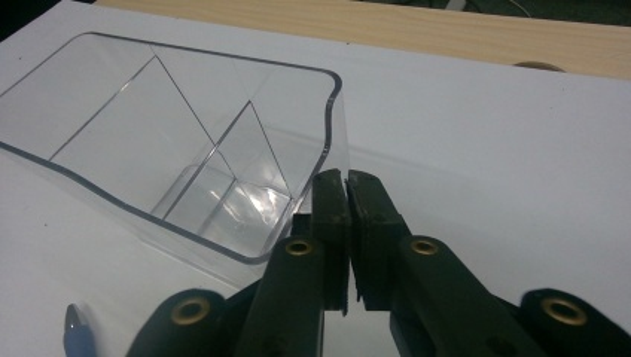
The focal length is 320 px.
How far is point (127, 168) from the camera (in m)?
0.231
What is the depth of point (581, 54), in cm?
25.3
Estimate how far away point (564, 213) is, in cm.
16.6
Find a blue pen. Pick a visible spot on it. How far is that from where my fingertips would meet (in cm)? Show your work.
Where the fingertips would meet: pixel (340, 196), depth ≈ 11.2 cm
Blue pen: pixel (82, 336), depth ≈ 16.9 cm
Ahead = object depth - fingertip depth = 16.9 - 11.2 = 5.7 cm
Right of the fingertips ≈ -13.1 cm
Down from the fingertips ≈ 7.7 cm
Distance = sqrt(ahead^2 + right^2 + down^2) = sqrt(5.7^2 + (-13.1)^2 + 7.7^2) = 16.2 cm
